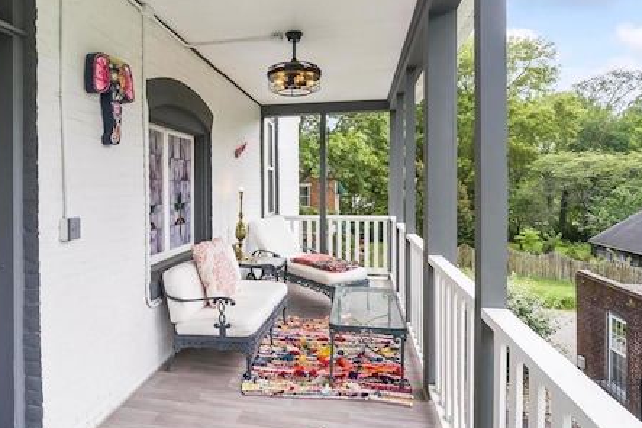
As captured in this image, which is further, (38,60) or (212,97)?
(212,97)

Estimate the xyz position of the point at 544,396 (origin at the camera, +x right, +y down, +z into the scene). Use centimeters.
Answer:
(65, 54, 138)

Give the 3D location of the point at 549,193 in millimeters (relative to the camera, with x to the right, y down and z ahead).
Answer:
(911, -89, 1795)

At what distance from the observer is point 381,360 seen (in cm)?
353

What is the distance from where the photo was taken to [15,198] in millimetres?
1879

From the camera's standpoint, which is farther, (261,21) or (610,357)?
(261,21)

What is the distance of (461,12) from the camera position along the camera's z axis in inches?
121

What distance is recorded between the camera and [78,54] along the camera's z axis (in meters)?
2.20

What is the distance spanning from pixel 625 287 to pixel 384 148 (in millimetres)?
13552

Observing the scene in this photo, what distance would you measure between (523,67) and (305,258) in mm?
3310

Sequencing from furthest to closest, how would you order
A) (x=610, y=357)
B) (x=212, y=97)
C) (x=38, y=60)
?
(x=212, y=97), (x=38, y=60), (x=610, y=357)

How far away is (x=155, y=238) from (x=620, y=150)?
331cm

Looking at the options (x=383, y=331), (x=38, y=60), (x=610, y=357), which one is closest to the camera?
(x=610, y=357)

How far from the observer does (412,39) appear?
347 cm

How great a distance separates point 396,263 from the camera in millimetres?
5690

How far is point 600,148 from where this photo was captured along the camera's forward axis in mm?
1519

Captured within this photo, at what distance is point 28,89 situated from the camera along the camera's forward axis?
1881mm

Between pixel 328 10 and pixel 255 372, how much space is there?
2723mm

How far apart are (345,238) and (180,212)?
3.24 m

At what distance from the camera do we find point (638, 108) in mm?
1314

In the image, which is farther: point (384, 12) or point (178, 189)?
point (178, 189)

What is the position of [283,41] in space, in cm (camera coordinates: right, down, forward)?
(-35, -155, 367)

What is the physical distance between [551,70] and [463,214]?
56.7 inches
